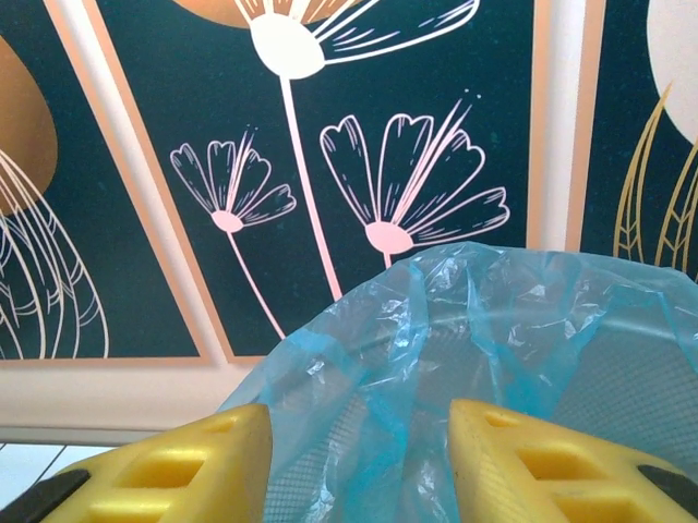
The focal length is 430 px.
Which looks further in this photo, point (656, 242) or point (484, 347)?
point (656, 242)

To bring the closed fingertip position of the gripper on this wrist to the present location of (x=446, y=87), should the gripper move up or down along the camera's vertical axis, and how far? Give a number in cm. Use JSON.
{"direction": "up", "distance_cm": 16.3}

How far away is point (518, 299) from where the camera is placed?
20.4 centimetres

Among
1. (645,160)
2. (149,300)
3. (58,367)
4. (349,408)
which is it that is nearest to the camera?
(349,408)

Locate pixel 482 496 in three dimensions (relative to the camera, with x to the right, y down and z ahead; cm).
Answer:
(2.2, 3.8, 7.1)

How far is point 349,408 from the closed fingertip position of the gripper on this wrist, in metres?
0.109

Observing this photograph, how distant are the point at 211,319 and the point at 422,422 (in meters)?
0.313

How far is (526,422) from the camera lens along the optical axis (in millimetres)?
77

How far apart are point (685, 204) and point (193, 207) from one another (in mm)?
406

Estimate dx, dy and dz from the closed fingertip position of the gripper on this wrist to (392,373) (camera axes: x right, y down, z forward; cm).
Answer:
(1.9, 1.7, 11.3)

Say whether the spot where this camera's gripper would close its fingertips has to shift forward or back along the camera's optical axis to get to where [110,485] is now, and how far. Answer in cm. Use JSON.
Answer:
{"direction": "back", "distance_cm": 3.3}

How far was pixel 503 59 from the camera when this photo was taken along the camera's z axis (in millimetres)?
295

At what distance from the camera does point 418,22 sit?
291mm

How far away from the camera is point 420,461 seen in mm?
211

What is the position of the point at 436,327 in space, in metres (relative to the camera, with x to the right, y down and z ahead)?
(0.043, 0.030, 0.209)

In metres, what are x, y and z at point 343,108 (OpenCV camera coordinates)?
(-0.004, -0.121, 0.329)

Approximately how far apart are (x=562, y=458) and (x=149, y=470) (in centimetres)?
6.7

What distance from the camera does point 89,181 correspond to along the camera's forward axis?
1.309 ft

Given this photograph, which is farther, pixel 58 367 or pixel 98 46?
pixel 58 367

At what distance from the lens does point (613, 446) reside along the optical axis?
6.8 cm

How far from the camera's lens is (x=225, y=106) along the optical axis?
0.342 metres

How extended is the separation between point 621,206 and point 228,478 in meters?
0.363

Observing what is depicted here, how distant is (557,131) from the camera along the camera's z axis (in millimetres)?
313

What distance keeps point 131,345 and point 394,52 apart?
43.0 cm

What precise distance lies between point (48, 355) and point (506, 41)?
0.610m

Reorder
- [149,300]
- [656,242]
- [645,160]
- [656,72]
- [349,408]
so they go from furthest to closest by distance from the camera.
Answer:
[149,300] > [656,242] > [645,160] > [656,72] > [349,408]

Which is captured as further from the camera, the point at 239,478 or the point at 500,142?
the point at 500,142
